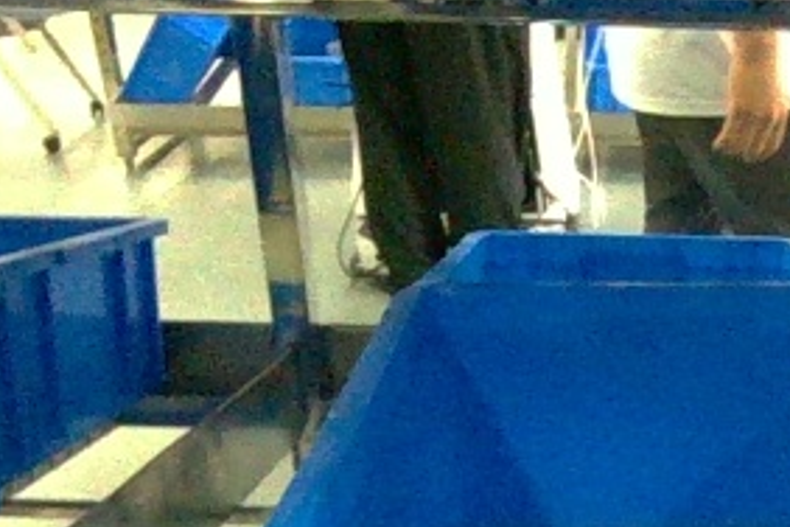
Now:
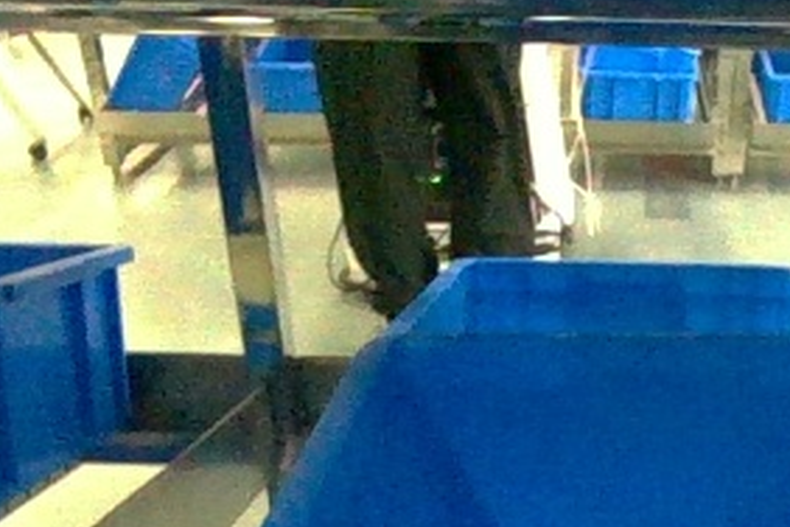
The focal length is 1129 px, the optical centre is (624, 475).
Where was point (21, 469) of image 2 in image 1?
[70, 420]
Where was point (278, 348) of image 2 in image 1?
[304, 318]
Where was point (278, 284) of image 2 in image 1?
[304, 260]
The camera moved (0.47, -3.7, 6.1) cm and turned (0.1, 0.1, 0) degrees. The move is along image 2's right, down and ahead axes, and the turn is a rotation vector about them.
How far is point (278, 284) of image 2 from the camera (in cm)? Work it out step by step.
Same point in image 1: (304, 260)
Lens distortion: small
Corrected for the turn = (304, 260) rotated by (-0.1, -0.1, 0) degrees = (302, 262)
Disparity in x = 302 - 278 = 24 px
Pixels from centre = 302 - 624 = -322 px
Depth = (focal length · move right - pixels from centre · move ahead) / disparity = (1129 · 0.47 - (-322) · 6.1) / 24 = (530.63 - (-1964.2)) / 24 = 2494.83 / 24 = 104.0 cm
